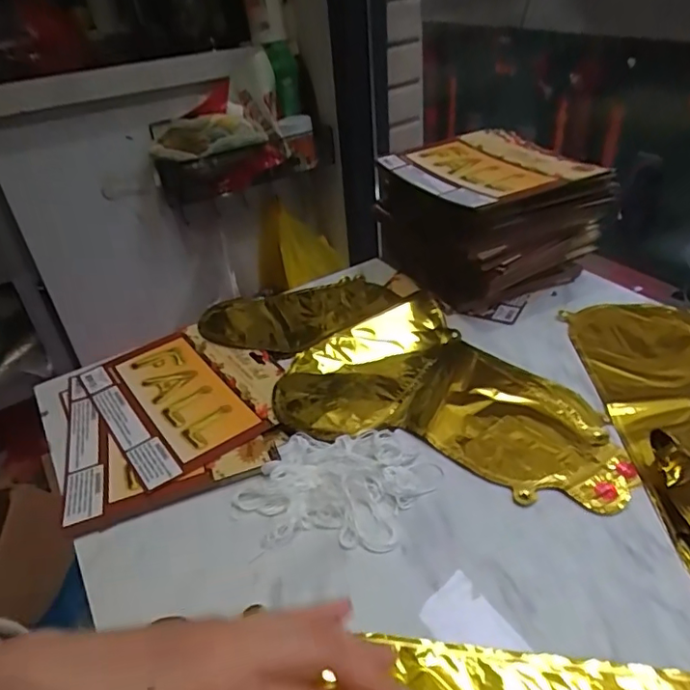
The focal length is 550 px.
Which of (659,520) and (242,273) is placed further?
(242,273)

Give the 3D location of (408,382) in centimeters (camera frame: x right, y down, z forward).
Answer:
(6.0, 3.6, 51.4)

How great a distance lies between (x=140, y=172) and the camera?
0.97m

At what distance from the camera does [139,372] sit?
546 millimetres

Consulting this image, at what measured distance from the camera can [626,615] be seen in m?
0.33

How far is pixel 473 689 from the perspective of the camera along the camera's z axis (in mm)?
302

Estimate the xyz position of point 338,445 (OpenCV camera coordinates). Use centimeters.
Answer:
(-0.5, 8.1, 43.9)

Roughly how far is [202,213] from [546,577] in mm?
899

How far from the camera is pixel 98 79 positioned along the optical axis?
88.5 centimetres

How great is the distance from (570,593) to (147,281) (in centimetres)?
104.6

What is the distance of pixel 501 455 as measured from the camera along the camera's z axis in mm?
431

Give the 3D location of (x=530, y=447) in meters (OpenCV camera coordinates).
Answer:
(0.148, 0.082, 0.433)

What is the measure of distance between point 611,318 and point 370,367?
0.26m

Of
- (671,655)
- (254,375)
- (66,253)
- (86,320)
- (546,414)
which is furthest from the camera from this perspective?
(86,320)

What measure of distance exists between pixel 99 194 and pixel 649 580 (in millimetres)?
1024

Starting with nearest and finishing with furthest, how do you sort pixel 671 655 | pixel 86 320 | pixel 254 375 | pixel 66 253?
pixel 671 655
pixel 254 375
pixel 66 253
pixel 86 320

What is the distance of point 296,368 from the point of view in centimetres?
53.1

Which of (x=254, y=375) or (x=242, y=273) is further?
(x=242, y=273)

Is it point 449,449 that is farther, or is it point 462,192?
point 462,192

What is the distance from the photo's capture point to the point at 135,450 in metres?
0.46

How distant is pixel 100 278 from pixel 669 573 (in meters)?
1.11

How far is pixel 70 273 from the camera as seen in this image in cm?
113.6

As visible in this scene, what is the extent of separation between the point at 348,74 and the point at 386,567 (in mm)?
820
